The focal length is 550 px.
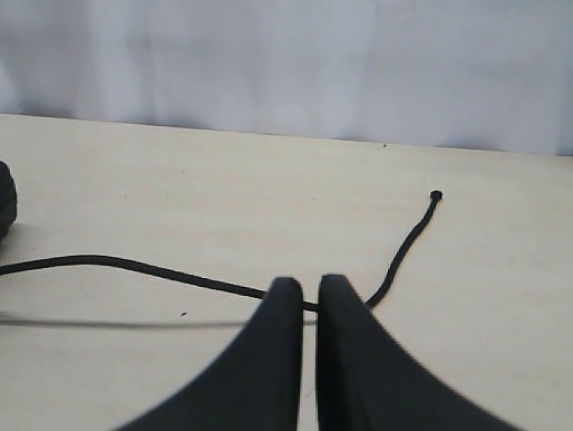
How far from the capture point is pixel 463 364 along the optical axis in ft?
1.299

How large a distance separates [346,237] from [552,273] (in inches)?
7.39

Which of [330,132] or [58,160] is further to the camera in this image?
[330,132]

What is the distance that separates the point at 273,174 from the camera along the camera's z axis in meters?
0.626

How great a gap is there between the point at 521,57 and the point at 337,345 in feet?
2.234

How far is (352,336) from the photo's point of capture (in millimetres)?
89

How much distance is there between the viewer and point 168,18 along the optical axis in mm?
651

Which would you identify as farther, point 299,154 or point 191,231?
point 299,154

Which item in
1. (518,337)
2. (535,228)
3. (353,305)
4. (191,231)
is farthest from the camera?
(535,228)

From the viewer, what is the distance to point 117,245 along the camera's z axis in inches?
19.23

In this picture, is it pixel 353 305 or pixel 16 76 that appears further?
pixel 16 76

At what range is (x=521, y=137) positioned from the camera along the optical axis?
2.386ft

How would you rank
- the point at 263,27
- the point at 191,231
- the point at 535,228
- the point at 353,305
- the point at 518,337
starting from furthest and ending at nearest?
the point at 263,27 > the point at 535,228 > the point at 191,231 > the point at 518,337 > the point at 353,305

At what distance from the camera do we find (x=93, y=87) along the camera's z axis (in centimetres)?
70.2

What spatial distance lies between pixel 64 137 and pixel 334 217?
350mm

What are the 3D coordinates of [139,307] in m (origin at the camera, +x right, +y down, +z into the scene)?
(-0.111, 0.069, 0.422)

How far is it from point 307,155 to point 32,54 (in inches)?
14.24

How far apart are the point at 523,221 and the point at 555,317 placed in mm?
153

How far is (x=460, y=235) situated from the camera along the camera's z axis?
21.50 inches

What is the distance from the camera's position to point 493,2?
0.634m

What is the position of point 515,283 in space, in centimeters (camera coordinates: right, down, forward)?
(20.0, 5.9, 48.4)

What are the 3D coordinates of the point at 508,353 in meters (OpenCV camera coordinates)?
(0.163, 0.100, 0.409)

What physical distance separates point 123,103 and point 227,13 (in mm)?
183
